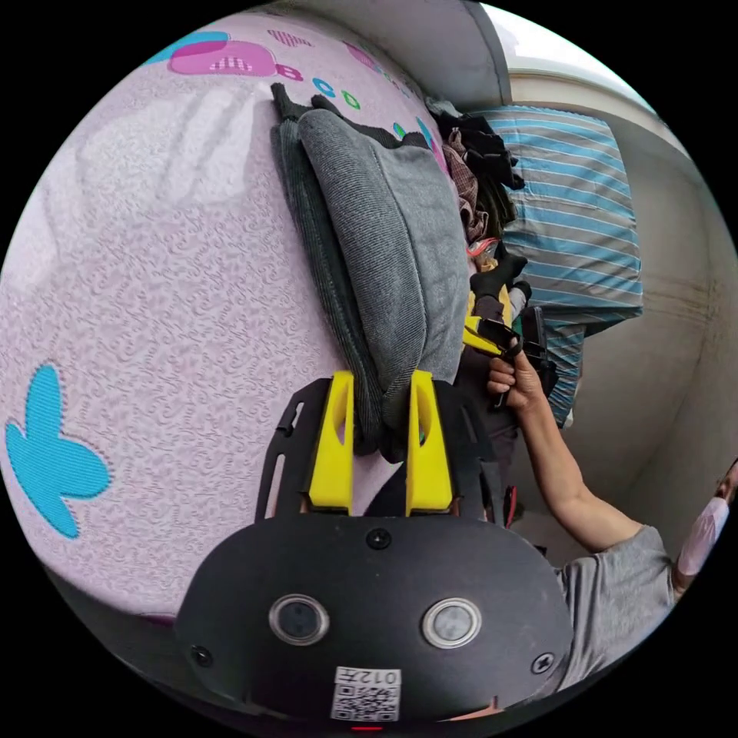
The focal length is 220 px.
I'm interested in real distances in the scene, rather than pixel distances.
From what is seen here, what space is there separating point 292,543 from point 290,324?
0.423 ft

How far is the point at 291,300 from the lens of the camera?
138 mm

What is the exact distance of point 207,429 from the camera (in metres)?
0.098

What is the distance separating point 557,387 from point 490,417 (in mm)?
1305

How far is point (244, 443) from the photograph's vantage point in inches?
4.56

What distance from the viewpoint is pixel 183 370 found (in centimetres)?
8.8

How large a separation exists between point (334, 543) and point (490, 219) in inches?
36.36

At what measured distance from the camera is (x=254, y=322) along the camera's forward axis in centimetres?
11.9

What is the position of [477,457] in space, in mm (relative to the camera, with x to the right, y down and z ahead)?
(40, 31, 73)

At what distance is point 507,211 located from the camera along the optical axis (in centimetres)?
56.1

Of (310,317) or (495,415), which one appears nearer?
(310,317)

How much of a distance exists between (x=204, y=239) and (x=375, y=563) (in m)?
0.163

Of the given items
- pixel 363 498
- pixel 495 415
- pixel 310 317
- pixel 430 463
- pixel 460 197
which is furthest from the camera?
pixel 460 197

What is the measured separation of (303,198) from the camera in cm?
11.8

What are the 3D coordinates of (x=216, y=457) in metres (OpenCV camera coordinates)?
(-0.090, 0.048, 0.101)

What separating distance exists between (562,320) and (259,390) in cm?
142.7

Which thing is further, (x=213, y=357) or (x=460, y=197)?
(x=460, y=197)

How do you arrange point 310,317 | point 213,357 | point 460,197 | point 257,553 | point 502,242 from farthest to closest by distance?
1. point 502,242
2. point 460,197
3. point 310,317
4. point 213,357
5. point 257,553

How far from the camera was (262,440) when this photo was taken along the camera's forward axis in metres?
0.126

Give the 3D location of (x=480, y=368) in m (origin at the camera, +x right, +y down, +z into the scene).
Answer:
(0.218, -0.012, 0.398)

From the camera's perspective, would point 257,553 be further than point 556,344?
No

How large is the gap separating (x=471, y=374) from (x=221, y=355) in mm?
417

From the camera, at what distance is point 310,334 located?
6.04 inches
